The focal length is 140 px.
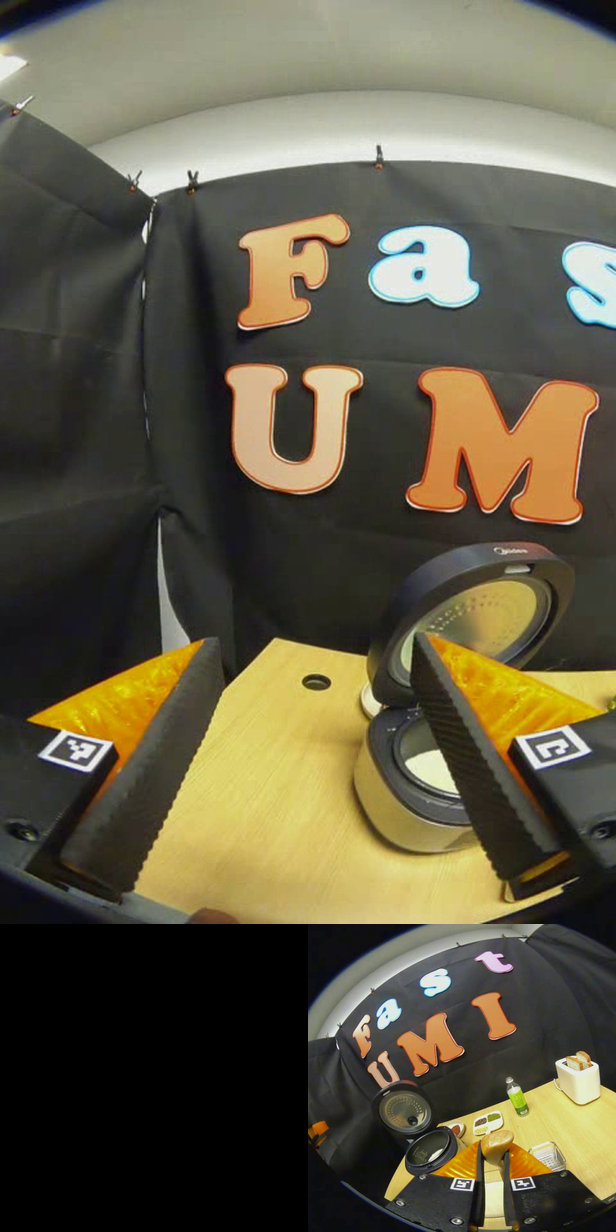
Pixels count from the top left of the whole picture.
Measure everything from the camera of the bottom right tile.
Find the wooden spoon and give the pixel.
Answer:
[496, 1142]

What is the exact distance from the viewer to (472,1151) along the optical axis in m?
0.111

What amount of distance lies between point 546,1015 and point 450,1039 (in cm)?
59.2

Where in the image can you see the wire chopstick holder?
(548, 1155)

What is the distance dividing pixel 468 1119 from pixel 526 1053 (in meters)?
0.571

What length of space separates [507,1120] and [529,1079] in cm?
33.3

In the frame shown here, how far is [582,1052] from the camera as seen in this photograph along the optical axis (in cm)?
35.7

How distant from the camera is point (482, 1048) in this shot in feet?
2.477

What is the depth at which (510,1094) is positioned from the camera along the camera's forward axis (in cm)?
54.3

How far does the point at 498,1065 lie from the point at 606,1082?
29.92 inches

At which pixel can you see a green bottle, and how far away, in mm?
[518, 1097], 531 mm

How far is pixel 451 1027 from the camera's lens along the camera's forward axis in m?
0.739

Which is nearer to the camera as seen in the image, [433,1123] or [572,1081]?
[572,1081]

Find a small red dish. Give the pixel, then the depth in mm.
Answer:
[457,1128], 728 mm

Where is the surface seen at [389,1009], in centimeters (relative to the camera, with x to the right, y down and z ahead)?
(-54.6, -53.7, 75.0)

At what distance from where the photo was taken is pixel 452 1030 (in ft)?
2.442

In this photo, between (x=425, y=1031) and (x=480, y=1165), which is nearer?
(x=480, y=1165)

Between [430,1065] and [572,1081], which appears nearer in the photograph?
[572,1081]

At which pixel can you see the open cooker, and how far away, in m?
(430,1150), 0.496 m

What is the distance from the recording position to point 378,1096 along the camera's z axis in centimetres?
40.3

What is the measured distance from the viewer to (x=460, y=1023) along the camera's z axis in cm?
72.5

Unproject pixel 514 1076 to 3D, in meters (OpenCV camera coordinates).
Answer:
(0.313, -0.014, 0.769)
